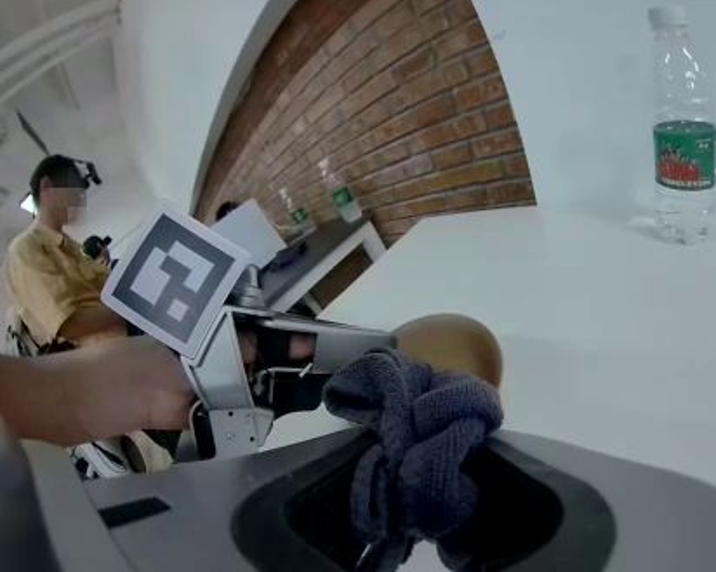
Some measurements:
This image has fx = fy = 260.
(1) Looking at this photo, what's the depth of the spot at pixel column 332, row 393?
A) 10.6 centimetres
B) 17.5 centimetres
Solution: A
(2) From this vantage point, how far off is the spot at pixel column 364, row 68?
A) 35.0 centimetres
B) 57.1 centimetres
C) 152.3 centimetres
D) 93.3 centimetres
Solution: B
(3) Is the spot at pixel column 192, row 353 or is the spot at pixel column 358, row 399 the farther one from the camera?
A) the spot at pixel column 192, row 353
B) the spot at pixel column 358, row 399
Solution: A
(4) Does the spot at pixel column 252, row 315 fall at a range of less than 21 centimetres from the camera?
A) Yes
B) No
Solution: A
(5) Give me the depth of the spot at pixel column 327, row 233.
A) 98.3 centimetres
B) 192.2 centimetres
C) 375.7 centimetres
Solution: A
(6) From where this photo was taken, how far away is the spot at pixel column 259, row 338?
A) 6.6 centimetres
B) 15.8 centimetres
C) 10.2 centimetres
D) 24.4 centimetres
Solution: B
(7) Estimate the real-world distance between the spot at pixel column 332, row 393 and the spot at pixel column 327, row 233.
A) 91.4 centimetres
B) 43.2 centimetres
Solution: A
